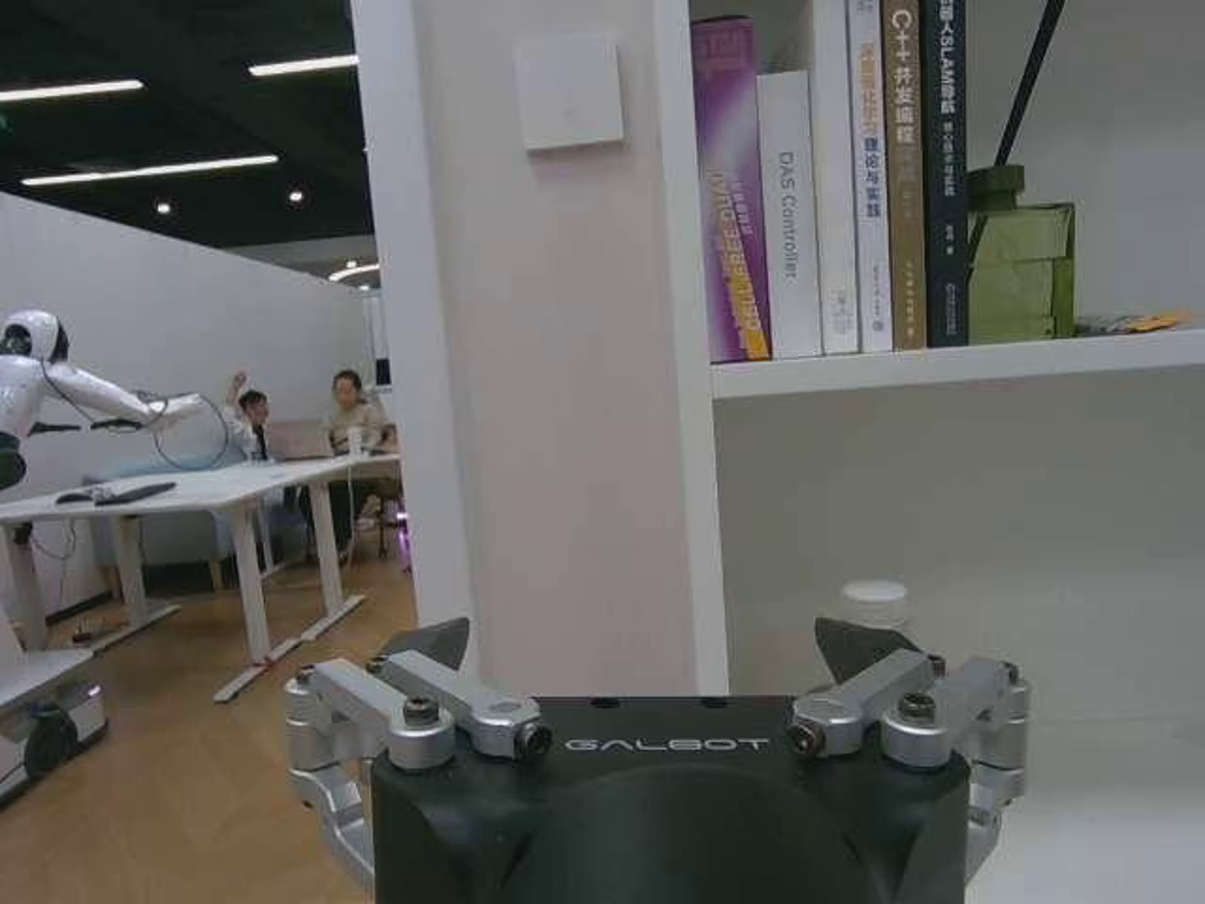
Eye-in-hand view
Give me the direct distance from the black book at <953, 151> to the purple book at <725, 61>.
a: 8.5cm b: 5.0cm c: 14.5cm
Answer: c
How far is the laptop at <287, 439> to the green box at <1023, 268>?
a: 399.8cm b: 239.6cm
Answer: a
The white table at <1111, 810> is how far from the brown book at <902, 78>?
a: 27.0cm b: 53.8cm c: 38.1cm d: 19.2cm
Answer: b
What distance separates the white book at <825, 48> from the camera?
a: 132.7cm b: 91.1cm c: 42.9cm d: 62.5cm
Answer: c
